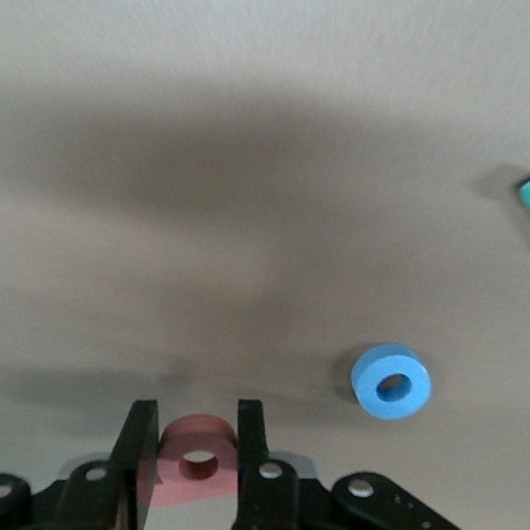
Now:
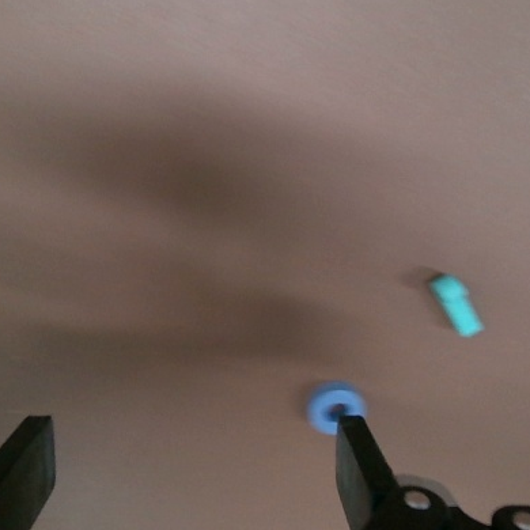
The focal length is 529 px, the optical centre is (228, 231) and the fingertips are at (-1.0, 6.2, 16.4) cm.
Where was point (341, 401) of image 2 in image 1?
[398, 371]
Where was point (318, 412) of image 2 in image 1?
[371, 389]
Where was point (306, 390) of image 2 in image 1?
[348, 359]
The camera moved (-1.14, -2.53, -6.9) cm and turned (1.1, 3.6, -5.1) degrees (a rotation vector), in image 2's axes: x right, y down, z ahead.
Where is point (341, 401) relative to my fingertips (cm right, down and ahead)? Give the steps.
In image 1: (398, 371)
Lens distortion: small
With the camera's turn undone = (398, 371) rotated by (-1.1, -3.6, 5.1) degrees = (350, 392)
Shift in x = 350 - 341 = 9 px, too small to triangulate
Depth: about 24.1 cm
Right of the camera = (x - centre x) * depth / focal length = (341 - 228) * 24.1 / 529 = 5.1 cm
Down from the camera = (y - centre y) * depth / focal length = (401 - 231) * 24.1 / 529 = 7.7 cm
Offset = (right, down, depth) - fingertips = (5.1, 7.7, 24.1) - (-1.0, 6.2, 16.4) = (6.1, 1.5, 7.7) cm
Between the fingers? no
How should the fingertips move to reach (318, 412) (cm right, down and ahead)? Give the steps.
In image 1: (371, 389)
Lens distortion: small
With the camera's turn undone = (371, 389) rotated by (-1.1, -3.6, 5.1) degrees = (322, 408)
Shift in x = 322 - 318 = 4 px, too small to triangulate
Depth: about 24.2 cm
Right of the camera = (x - centre x) * depth / focal length = (318 - 228) * 24.2 / 529 = 4.1 cm
Down from the camera = (y - centre y) * depth / focal length = (412 - 231) * 24.2 / 529 = 8.3 cm
Offset = (right, down, depth) - fingertips = (4.1, 8.3, 24.2) - (-1.0, 6.2, 16.4) = (5.1, 2.1, 7.8) cm
Between the fingers? no
